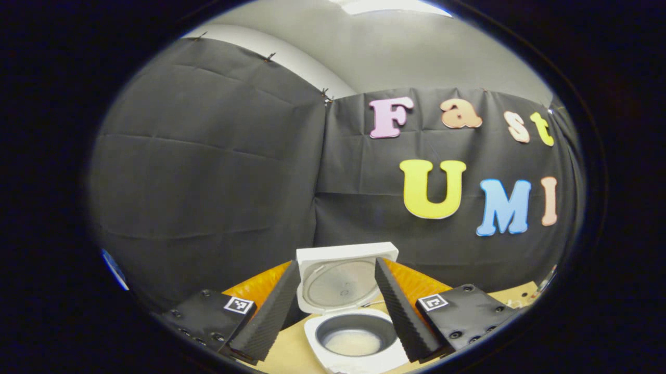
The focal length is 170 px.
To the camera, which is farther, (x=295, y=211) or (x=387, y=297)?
(x=295, y=211)

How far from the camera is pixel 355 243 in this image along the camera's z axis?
90.2cm

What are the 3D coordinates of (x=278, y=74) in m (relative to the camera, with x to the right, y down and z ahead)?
(-0.366, -0.880, 0.805)

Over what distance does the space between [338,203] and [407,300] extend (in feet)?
3.06

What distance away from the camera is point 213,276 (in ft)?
1.69

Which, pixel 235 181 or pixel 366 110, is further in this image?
pixel 366 110

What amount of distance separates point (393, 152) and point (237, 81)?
100.6 centimetres

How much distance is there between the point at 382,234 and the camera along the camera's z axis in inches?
33.25

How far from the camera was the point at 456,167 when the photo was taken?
693 millimetres

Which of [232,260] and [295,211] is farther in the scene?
[295,211]

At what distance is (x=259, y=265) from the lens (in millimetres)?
740

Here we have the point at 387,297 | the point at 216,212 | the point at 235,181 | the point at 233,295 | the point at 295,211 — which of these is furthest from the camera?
the point at 295,211

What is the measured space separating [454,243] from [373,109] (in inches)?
42.95

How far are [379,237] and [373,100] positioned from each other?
1068mm

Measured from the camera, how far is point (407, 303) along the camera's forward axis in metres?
0.07

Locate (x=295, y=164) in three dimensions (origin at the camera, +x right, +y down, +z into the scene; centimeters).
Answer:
(-23.2, -17.6, 98.1)

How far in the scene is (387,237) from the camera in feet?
2.71

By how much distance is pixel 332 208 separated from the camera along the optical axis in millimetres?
1020

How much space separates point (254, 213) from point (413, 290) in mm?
808

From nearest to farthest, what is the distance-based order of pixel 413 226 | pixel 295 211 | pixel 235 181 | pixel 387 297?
pixel 387 297 → pixel 235 181 → pixel 413 226 → pixel 295 211

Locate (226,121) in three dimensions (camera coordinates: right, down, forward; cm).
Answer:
(-50.1, -36.5, 59.8)

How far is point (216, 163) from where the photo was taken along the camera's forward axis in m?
0.58

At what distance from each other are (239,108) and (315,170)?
2.216 ft
